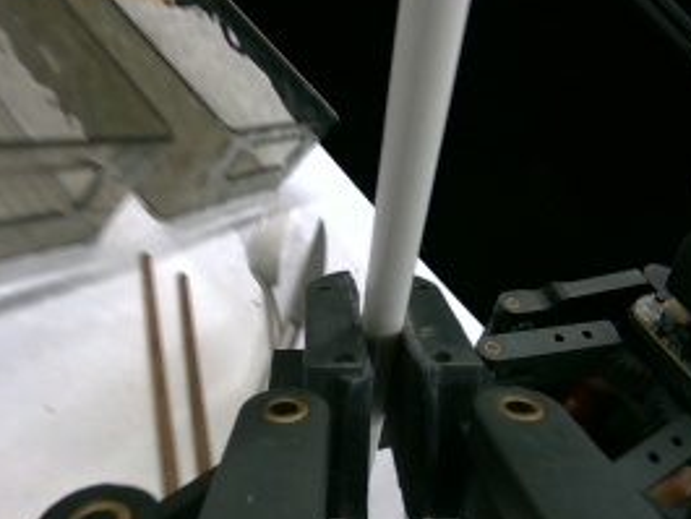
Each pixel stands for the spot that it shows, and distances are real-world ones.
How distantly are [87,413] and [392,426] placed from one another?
180 mm

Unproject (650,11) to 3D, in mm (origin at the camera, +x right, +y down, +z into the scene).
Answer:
(500, -406, 961)

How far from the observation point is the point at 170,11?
0.46 metres

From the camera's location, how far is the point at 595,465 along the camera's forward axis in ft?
0.19

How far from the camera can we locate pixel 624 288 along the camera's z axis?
20.0 cm

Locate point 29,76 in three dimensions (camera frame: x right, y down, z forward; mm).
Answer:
(-166, -96, 292)

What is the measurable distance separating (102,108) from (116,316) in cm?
10.2

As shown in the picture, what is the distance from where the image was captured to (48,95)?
0.29 m

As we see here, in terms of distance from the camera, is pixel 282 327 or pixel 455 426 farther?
pixel 282 327

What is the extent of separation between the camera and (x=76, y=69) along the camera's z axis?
276 mm

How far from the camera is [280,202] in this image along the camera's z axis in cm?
44.7

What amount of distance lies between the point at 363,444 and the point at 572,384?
0.15m

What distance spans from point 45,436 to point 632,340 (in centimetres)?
21.5

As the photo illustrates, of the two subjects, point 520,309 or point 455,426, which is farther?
point 520,309

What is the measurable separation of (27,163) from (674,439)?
0.23 m

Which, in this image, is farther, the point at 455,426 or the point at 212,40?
the point at 212,40

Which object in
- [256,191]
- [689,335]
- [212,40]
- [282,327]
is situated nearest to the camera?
[689,335]

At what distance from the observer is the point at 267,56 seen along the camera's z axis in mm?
441

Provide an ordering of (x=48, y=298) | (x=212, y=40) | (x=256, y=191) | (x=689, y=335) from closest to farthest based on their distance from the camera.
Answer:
(x=689, y=335) < (x=48, y=298) < (x=256, y=191) < (x=212, y=40)

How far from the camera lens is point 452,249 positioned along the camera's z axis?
3.911 ft

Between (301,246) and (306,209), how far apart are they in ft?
0.17

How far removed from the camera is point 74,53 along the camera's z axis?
0.27 m

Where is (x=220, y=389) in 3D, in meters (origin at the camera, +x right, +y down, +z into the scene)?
(-0.064, 0.066, 0.283)
